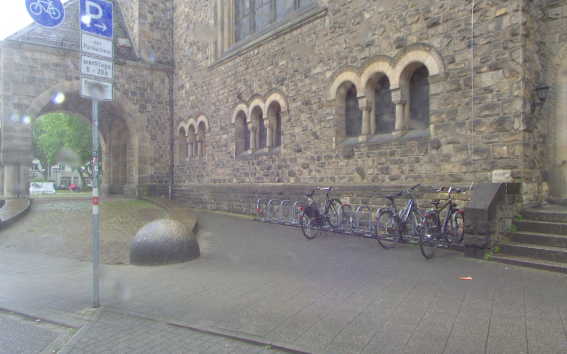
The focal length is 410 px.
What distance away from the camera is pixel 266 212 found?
13653mm

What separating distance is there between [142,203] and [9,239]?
7.59 meters

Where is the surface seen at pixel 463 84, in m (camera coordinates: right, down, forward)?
(3.60, -1.78, 8.46)

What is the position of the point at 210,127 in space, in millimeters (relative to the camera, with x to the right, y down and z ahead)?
(-3075, -2000, 17109)

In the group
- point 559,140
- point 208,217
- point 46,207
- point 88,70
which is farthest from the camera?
point 46,207

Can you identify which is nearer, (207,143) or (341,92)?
(341,92)

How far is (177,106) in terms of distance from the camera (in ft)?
65.3

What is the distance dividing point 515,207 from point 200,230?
7.37 meters

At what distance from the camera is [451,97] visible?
28.4 ft

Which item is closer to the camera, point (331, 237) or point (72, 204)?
point (331, 237)

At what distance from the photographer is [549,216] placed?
712 cm

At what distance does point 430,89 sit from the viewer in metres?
9.06

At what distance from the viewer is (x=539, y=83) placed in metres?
7.91

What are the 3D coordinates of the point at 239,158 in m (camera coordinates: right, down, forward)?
(-1.64, -0.68, 15.30)

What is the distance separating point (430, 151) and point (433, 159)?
0.54 ft

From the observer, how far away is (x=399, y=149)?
31.7ft

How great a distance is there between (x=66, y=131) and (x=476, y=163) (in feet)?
236

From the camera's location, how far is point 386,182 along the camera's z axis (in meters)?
9.96

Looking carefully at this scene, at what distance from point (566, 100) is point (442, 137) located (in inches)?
87.6

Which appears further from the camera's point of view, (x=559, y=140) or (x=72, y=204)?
(x=72, y=204)

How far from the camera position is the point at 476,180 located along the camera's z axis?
8.22 meters

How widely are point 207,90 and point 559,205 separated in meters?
13.2

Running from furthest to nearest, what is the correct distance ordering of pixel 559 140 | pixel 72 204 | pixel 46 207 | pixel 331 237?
1. pixel 72 204
2. pixel 46 207
3. pixel 331 237
4. pixel 559 140
